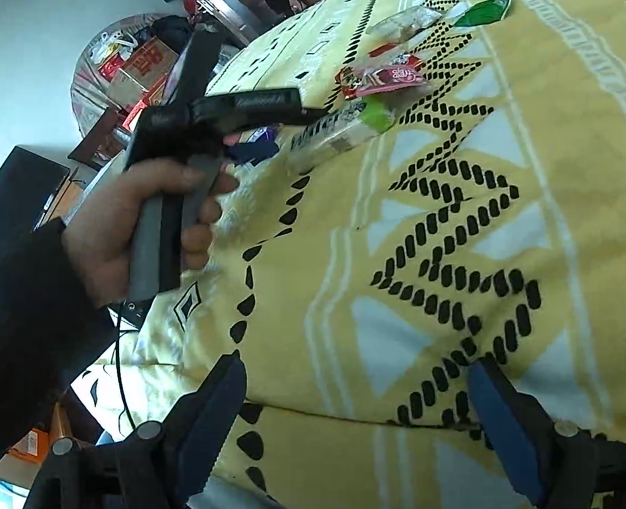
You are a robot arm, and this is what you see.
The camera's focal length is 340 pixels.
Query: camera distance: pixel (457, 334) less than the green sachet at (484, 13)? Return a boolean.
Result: true
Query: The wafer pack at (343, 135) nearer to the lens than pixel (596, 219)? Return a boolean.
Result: false
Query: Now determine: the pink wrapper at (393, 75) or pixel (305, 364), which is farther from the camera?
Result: the pink wrapper at (393, 75)
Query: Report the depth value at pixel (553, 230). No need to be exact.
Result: about 10 cm
